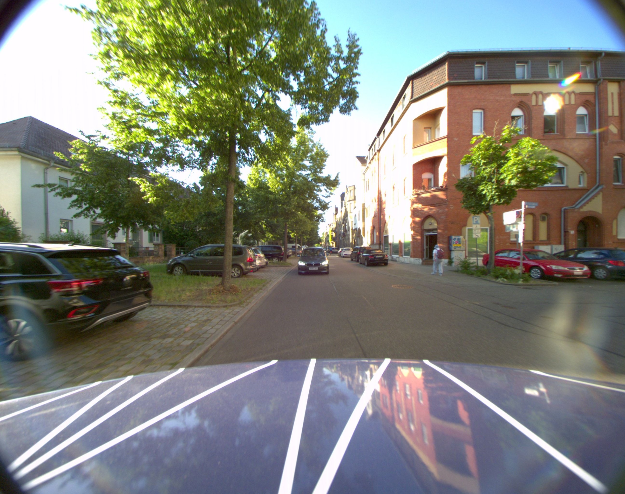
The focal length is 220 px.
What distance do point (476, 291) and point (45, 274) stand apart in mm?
11716

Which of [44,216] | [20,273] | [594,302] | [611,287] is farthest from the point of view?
[44,216]

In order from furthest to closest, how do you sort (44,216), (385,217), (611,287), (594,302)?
(385,217)
(44,216)
(611,287)
(594,302)

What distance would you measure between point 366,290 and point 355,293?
0.70 m

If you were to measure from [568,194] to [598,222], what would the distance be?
106 inches

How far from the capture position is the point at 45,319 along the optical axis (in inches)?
113

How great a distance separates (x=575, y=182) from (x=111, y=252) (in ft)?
106

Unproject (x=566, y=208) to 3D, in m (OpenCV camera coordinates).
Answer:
(17.98, -2.94, 15.64)

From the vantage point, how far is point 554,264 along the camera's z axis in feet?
33.7

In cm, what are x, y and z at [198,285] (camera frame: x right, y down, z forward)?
(-456, 141, 866)

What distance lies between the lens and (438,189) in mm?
16013

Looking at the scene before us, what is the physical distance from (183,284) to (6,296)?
596 centimetres

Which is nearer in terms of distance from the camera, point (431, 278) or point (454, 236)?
point (431, 278)

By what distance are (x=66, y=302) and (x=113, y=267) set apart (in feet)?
3.43

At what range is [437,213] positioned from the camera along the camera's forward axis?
16.3 meters

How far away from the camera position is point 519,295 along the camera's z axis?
813cm

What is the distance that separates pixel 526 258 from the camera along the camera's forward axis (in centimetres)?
1112

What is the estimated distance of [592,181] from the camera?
15.6 metres

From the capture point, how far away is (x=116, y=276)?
12.5 ft

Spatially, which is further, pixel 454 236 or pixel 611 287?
pixel 454 236

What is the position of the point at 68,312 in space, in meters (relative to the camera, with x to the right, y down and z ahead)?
(-3.33, 0.85, 2.97)

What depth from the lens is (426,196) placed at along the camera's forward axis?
16.7 m

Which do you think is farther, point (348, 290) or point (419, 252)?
point (419, 252)
